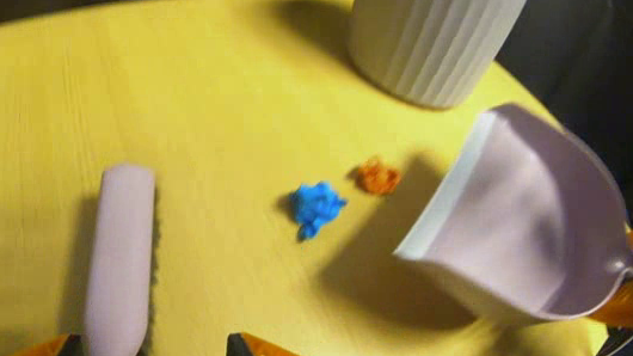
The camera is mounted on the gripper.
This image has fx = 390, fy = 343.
### Distance between the spot at pixel (344,109) and the spot at pixel (61,103) please
Report lengths in inches. A rough figure will do.
11 inches

### Tell me the distance from the viewpoint to the spot at pixel (97,12). Report lengths in inches. A rough figure will do.
15 inches

### Tell me if the spot at pixel (41,256) is farther away than the spot at pixel (79,142). (yes/no)
No

### Give me the difference in range between the spot at pixel (344,109) and the spot at pixel (61,103), the first being farther. Report lengths in inches. A rough figure will do.
4 inches

